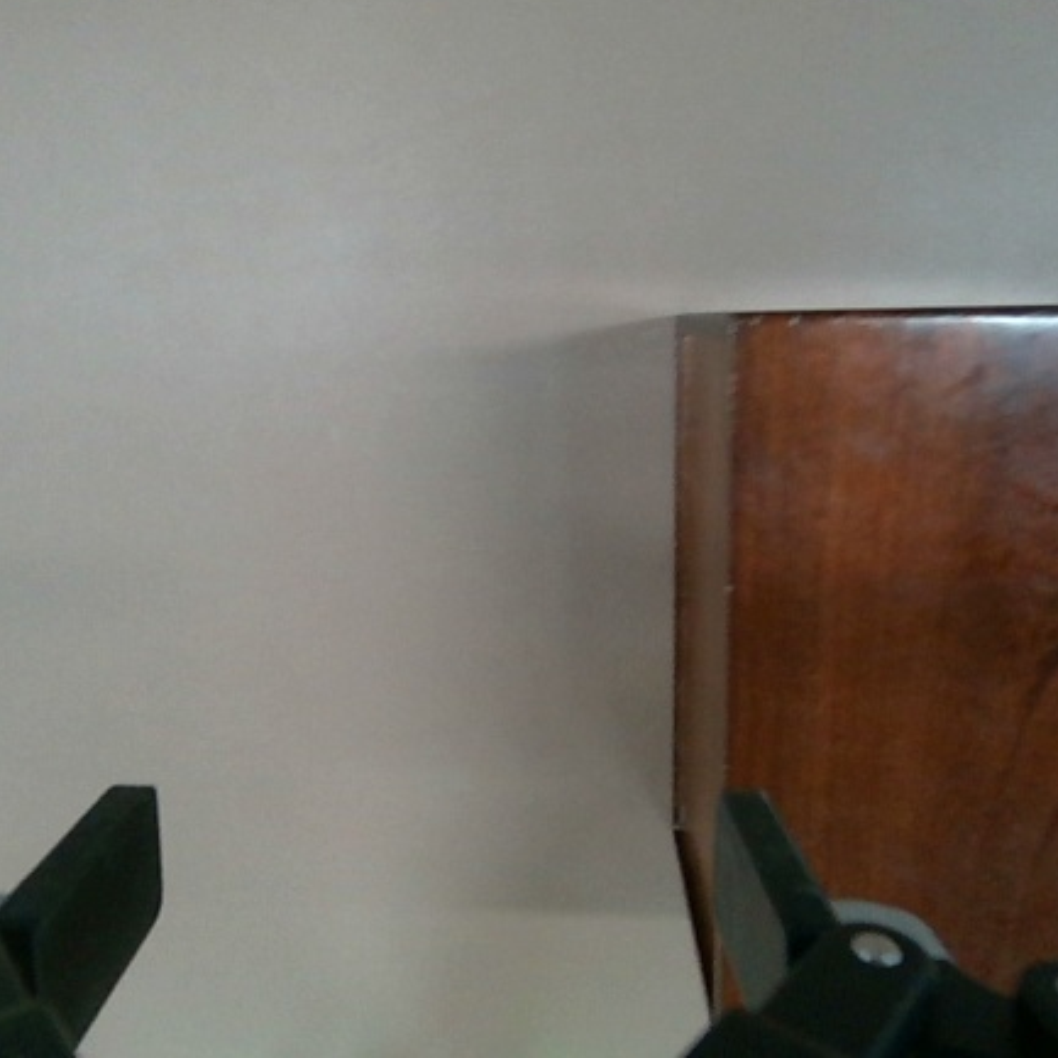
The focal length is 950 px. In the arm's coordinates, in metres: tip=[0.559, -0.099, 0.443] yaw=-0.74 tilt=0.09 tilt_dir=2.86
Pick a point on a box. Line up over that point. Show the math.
Box: at (1000, 668)
Where the gripper would land: (540, 488)
Gap right in the picture: about 0.199 m
Gap up in the picture: about -0.047 m
Picture right, in the arm's axes = (cos(yaw), sin(yaw)) = (cos(-0.74), sin(-0.74)) = (0.738, -0.674)
Picture up, in the arm's axes = (-sin(yaw), cos(yaw)) = (0.674, 0.738)
Move = gap right * picture right + gap up * picture up = 0.199 * (0.738, -0.674) + (-0.047) * (0.674, 0.738) = (0.115, -0.169) m
Target = tip + move = (0.559, -0.099) + (0.115, -0.169) = (0.674, -0.268) m
Distance to move = sqrt(0.115^2 + (-0.169)^2) = 0.204 m
Lined up already (within 0.02 m)? 0.204 >= 0.02, so no
